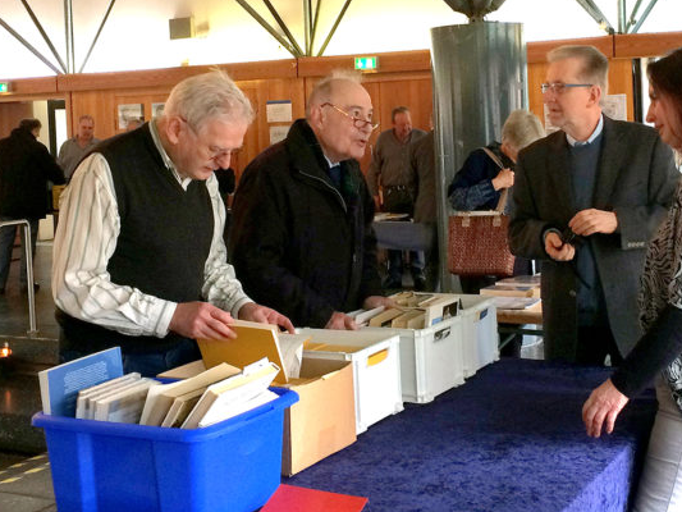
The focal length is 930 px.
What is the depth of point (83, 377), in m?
1.836
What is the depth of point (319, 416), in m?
2.004
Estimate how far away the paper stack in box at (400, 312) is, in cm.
264.5
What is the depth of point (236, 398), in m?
1.696
